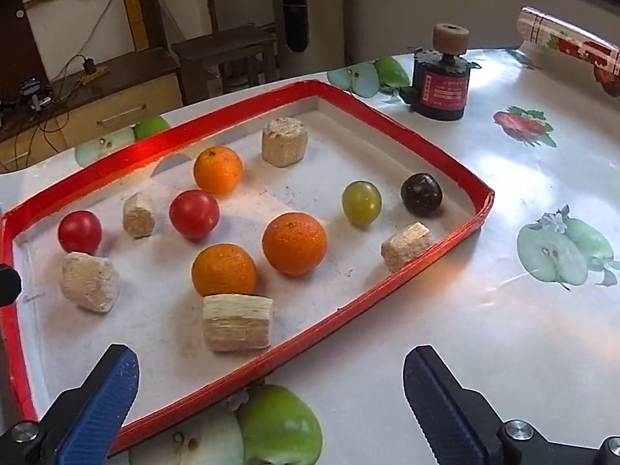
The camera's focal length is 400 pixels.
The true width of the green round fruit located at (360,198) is 1.0 inches.
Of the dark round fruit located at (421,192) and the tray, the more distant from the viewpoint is the dark round fruit.
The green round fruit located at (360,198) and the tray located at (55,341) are 8.1 inches apart.
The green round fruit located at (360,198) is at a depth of 9.5 inches.
